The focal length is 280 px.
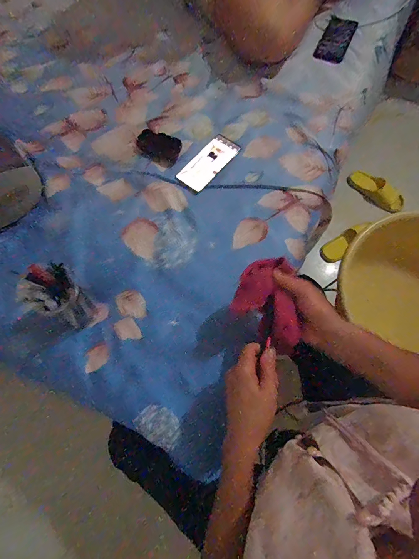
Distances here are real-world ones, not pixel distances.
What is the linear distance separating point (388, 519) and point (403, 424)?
0.361 ft

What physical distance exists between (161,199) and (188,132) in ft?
0.658

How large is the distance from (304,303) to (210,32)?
0.759 m

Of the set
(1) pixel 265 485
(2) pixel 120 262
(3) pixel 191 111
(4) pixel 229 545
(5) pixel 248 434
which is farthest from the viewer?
(3) pixel 191 111

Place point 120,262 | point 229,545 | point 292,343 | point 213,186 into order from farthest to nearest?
point 213,186
point 120,262
point 292,343
point 229,545

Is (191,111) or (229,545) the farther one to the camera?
(191,111)

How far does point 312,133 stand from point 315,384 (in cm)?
56.7

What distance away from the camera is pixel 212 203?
0.638m

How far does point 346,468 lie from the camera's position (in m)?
0.286

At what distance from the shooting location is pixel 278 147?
0.673 m

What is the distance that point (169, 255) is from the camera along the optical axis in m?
0.587

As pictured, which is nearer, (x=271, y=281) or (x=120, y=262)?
(x=271, y=281)

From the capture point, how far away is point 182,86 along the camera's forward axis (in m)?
0.740

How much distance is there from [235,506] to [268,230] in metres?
0.466

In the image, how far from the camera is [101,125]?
2.384 ft

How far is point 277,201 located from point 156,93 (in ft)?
1.411

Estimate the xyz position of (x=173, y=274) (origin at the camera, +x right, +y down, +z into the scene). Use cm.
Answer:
(-7.2, -1.0, 57.5)

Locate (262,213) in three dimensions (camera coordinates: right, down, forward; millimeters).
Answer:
(114, -142, 616)

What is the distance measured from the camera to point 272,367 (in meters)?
0.410

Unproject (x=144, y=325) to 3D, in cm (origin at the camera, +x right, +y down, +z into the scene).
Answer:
(-12.3, 8.7, 54.5)

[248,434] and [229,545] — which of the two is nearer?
[229,545]

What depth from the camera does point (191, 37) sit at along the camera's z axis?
0.764 m

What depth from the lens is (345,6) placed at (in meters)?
0.783
